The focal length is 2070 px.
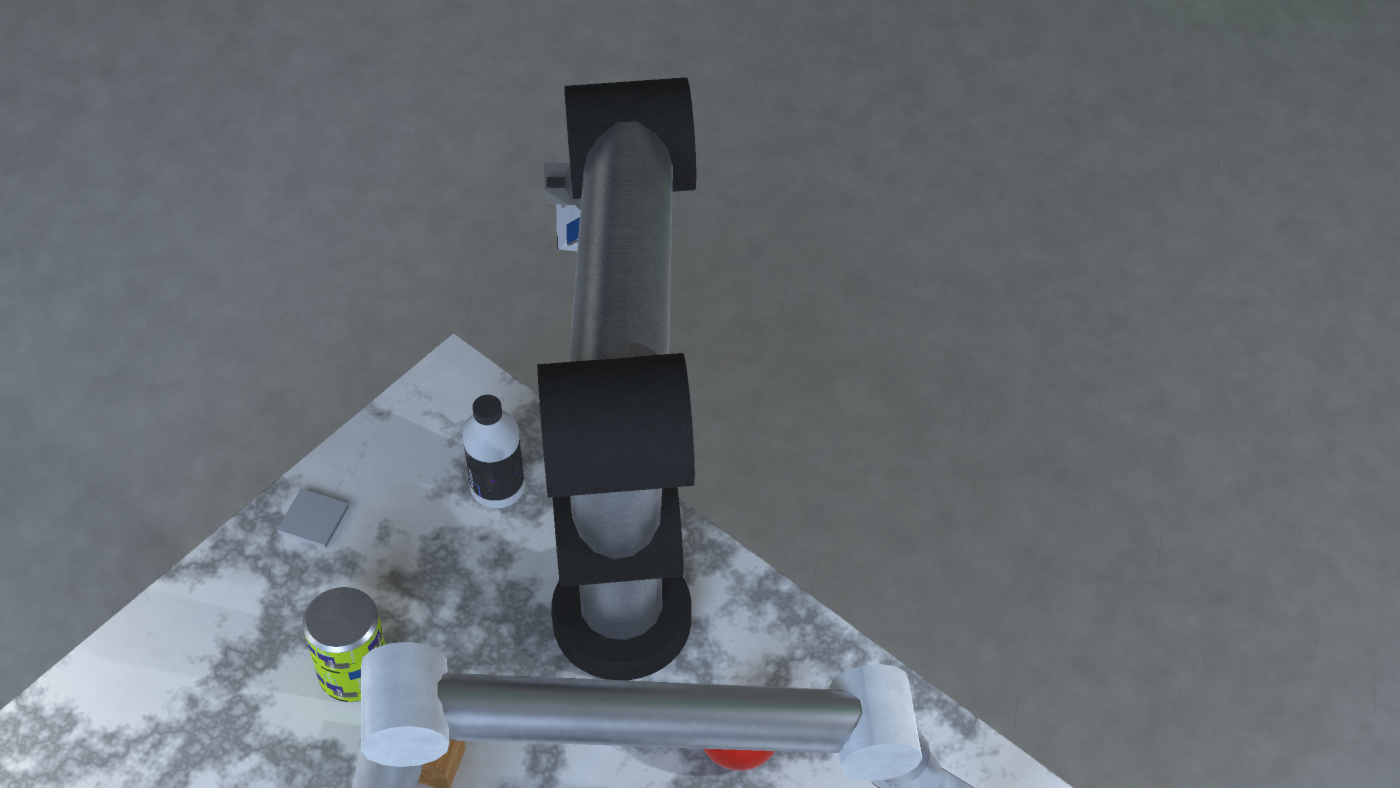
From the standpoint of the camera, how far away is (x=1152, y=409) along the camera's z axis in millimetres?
3185

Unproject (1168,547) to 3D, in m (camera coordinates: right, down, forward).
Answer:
(0.687, 0.225, 3.037)

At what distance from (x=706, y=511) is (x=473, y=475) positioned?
0.912 m

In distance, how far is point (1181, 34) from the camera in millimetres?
3673

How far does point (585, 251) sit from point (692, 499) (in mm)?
1293

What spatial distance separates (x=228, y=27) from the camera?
367.7 cm

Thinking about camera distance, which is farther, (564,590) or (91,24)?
(91,24)

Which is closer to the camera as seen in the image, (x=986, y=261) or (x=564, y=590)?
(x=564, y=590)

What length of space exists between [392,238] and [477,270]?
0.158m

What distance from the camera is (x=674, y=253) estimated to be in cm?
336.9

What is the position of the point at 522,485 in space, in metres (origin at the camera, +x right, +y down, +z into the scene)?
(-0.192, 0.099, 2.237)

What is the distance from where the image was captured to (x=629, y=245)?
1.806 meters

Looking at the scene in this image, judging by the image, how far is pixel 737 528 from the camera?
120.26 inches

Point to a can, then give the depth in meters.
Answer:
[341, 639], 2.013 meters

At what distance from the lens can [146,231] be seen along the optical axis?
3394 millimetres

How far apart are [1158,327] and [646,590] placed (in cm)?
149.2

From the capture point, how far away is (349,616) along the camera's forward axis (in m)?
2.029

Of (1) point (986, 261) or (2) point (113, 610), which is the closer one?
(2) point (113, 610)
